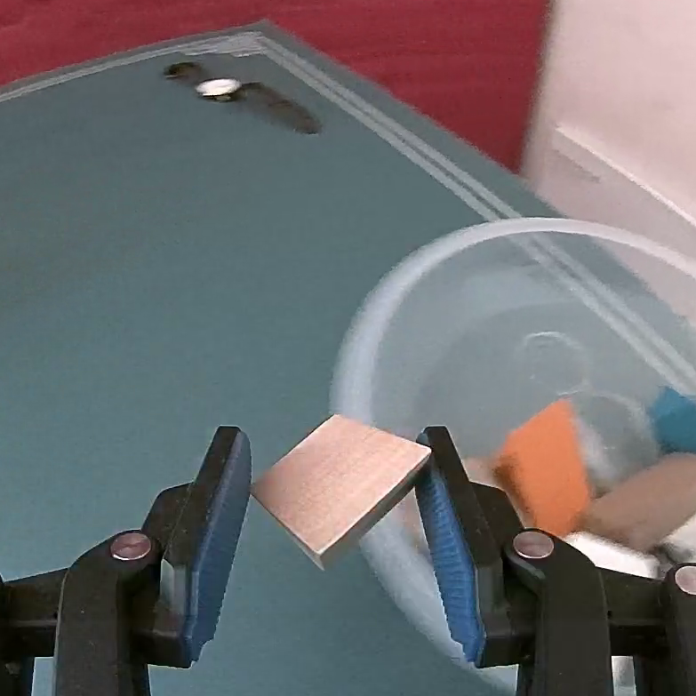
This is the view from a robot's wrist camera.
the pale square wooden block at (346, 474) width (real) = 0.029m
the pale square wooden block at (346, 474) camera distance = 0.109m
